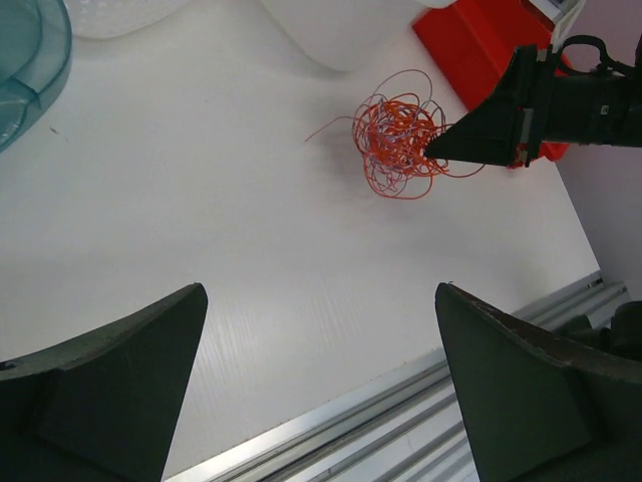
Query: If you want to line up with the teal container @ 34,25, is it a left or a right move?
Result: left
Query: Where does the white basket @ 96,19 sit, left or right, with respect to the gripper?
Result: left
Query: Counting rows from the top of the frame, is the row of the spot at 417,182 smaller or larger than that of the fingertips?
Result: smaller
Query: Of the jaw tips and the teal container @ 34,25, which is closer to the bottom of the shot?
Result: the jaw tips
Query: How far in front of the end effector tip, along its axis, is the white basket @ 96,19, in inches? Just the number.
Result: 10.3
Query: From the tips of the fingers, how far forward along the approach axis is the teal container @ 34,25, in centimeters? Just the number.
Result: 18.5
